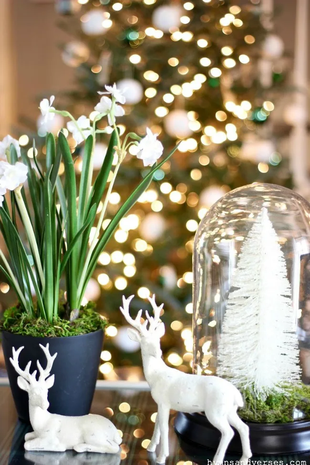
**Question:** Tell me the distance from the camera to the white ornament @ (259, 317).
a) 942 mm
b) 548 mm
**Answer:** a

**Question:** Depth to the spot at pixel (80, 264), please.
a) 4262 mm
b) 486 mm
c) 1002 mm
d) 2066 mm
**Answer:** c

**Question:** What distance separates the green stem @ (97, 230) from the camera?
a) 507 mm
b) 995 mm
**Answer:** b

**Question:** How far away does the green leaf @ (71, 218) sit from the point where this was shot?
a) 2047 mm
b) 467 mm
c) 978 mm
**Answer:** c

